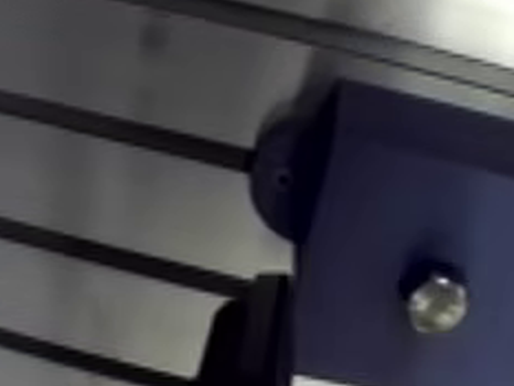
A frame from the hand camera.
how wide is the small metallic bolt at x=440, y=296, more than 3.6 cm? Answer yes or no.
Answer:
No
